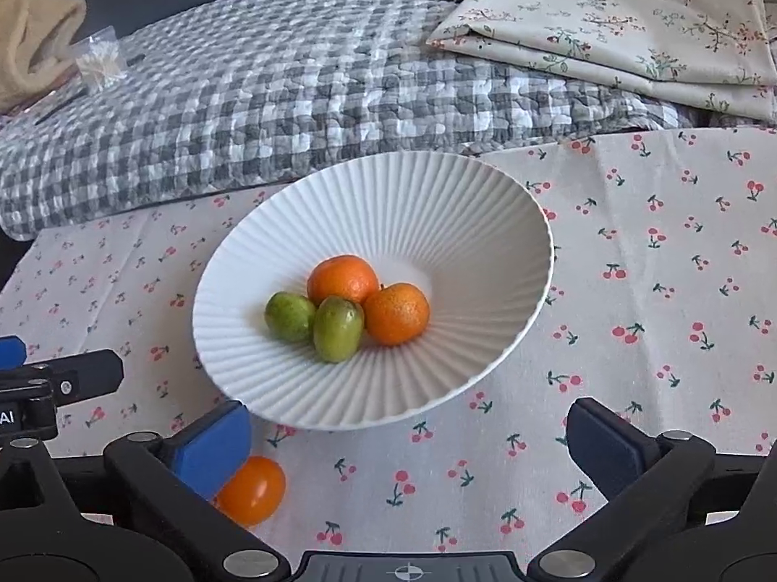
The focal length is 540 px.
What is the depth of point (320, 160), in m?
0.436
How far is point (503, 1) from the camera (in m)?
0.481
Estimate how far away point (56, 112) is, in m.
0.633
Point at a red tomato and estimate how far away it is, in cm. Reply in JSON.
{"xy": [250, 496], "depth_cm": 23.9}
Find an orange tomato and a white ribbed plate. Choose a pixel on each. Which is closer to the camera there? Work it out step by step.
Orange tomato: at (346, 277), depth ≈ 30.4 cm
White ribbed plate: at (447, 225), depth ≈ 34.5 cm
Compare the depths: 30.4 < 34.5
Closer: orange tomato
